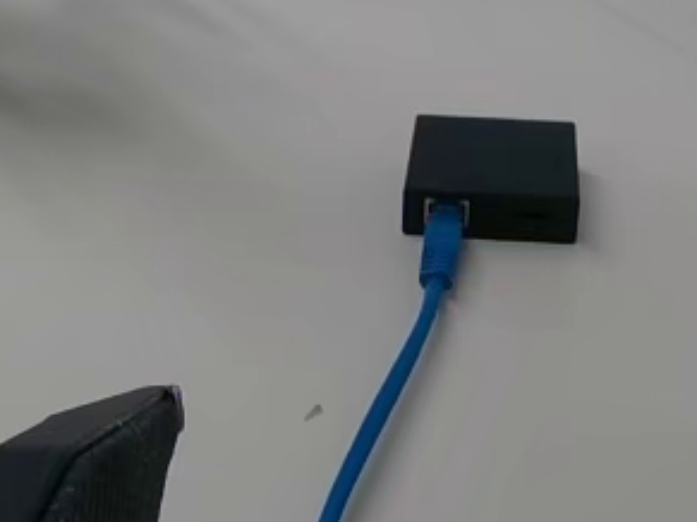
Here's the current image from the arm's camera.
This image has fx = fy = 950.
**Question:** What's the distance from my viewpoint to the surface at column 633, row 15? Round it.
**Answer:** about 41 cm

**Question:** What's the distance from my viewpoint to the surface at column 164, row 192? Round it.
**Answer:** about 32 cm

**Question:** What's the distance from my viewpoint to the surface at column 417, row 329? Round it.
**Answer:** about 26 cm

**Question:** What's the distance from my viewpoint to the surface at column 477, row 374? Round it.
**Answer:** about 25 cm

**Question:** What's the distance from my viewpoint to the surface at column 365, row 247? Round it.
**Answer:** about 29 cm

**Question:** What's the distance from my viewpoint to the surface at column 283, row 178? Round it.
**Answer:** about 32 cm

